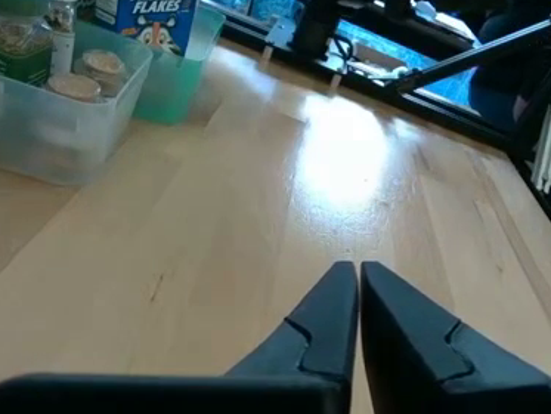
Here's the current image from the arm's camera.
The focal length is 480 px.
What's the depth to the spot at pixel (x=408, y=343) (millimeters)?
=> around 67 mm
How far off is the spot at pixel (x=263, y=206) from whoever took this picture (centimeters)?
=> around 38.2 cm
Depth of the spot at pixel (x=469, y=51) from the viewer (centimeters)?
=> around 68.4 cm
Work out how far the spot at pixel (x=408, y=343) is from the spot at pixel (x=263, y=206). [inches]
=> around 12.5 in
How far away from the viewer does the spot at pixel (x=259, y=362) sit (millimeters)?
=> around 63 mm
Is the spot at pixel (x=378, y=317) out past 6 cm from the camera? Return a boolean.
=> true
